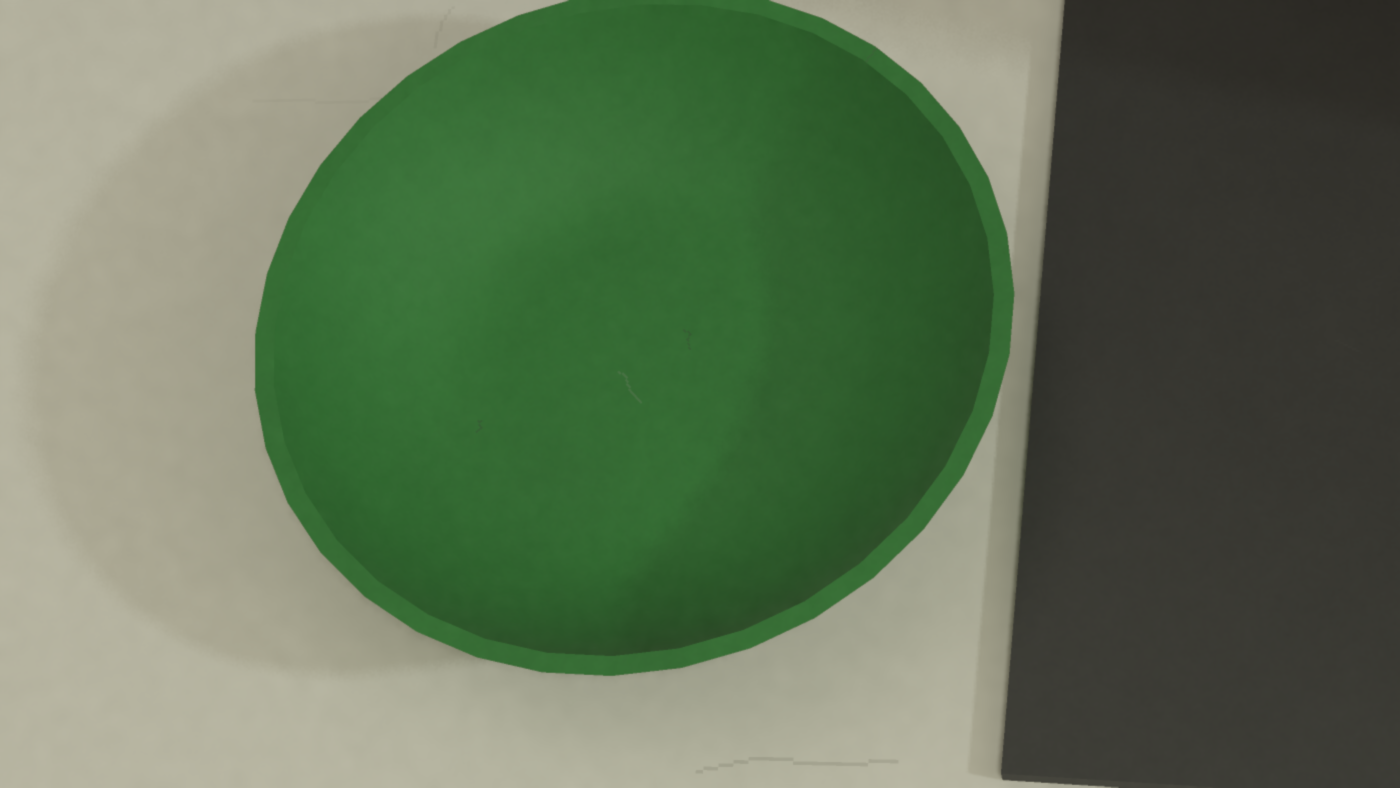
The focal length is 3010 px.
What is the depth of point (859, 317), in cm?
46.4
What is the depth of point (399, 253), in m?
0.474
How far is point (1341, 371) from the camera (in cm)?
44.9
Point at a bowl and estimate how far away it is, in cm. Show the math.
Location: (633, 333)
Opposite edges: (255, 338), (1010, 338)
Apparent size = 1010 - 255 = 755 px
Real size ~ 11.4 cm
Distance = focal length * real size / apparent size = 3010 * 11.4 / 755 = 45.4 cm
